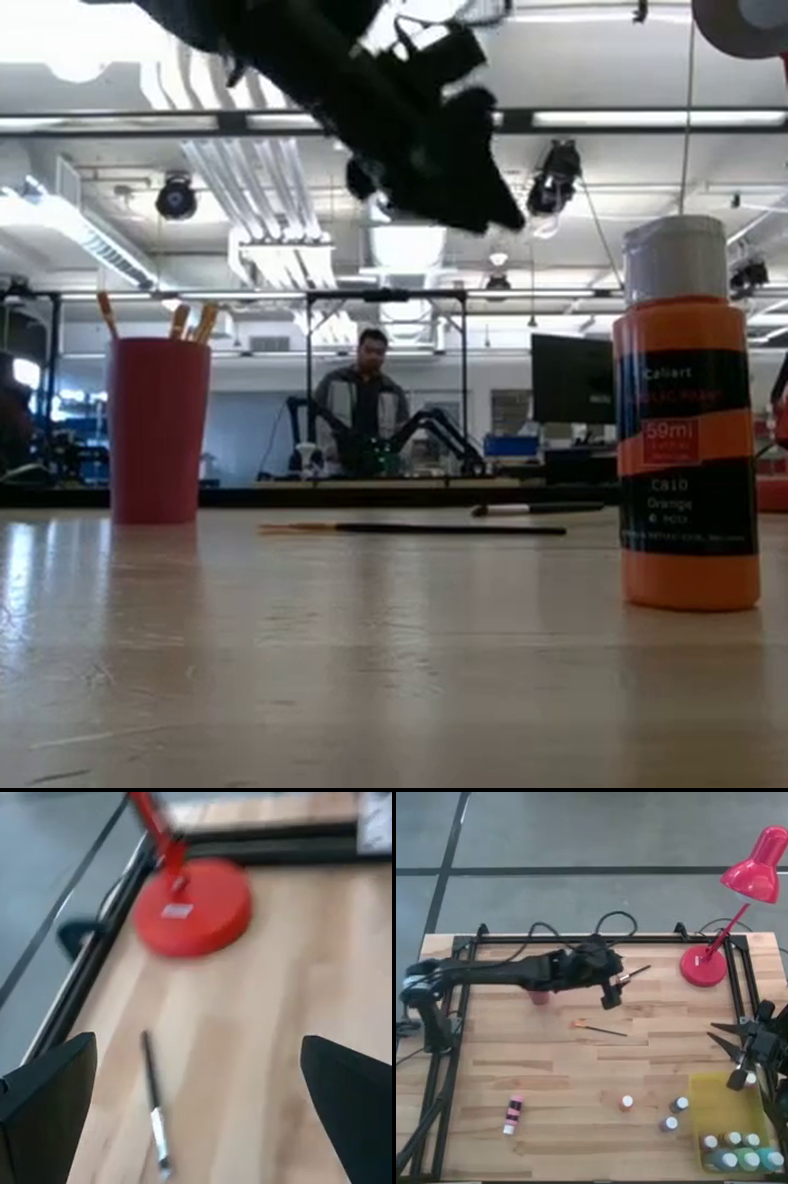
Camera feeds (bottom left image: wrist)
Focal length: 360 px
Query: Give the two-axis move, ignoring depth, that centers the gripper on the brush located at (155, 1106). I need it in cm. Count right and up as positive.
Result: [-2.1, -15.3]
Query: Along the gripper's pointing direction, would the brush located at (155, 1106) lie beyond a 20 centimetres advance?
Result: no
